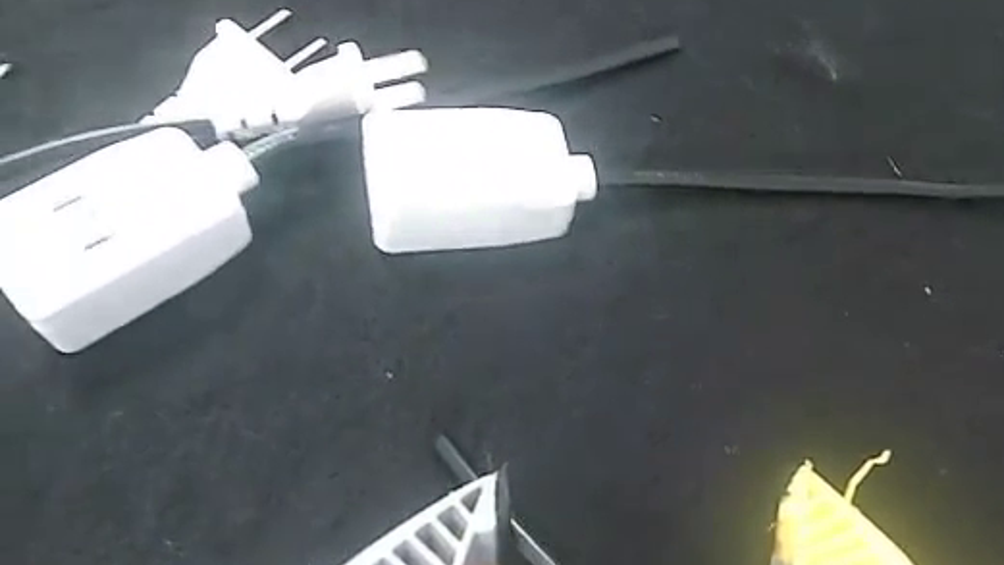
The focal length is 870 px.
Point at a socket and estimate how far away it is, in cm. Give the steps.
Location: (473, 176)
Endpoints: (366, 184), (593, 170)
Size in pixels = √((593 − 366)² + (184 − 170)²) = 227 px
Physical size ≈ 5.8 cm
Depth = focal length × physical size / size in pixels = 870 × 5.8 / 227 = 22.2 cm
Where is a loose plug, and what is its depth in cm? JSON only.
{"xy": [284, 74], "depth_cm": 22.7}
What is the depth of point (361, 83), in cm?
22.6
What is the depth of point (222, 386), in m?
0.202
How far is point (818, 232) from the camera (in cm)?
25.3
